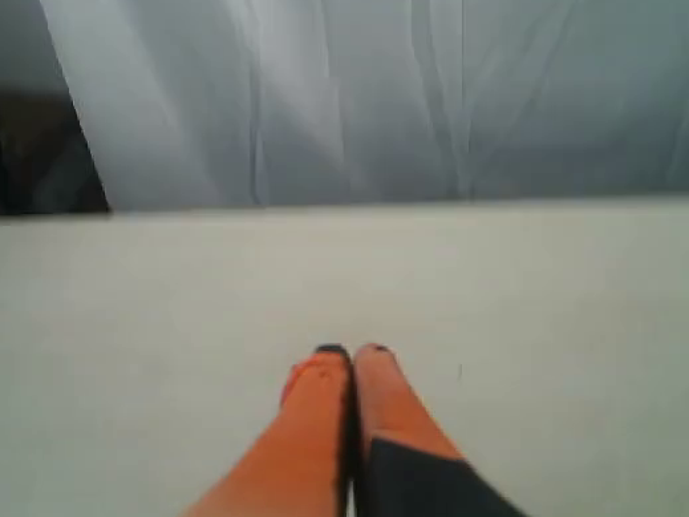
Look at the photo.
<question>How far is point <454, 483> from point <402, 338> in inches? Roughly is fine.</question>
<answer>19 inches.</answer>
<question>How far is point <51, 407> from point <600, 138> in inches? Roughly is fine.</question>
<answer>26 inches.</answer>
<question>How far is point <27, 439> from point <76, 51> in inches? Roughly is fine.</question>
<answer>17 inches.</answer>
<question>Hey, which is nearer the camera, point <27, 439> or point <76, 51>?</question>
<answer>Point <27, 439>.</answer>
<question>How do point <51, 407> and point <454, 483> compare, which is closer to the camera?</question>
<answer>Point <454, 483>.</answer>
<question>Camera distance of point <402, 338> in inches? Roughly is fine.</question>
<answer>22 inches.</answer>
